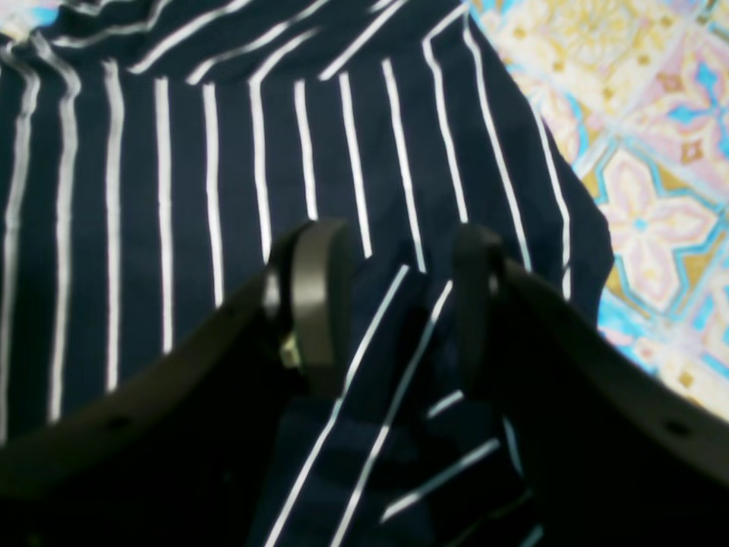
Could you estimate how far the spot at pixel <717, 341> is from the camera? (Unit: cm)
20.0
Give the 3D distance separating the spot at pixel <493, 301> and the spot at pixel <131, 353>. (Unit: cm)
19.3
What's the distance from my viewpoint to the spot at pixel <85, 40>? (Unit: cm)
25.8
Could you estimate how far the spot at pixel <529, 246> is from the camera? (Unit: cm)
21.4
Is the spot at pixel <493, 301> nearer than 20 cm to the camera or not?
Yes.
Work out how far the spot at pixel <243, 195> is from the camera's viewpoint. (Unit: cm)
23.2
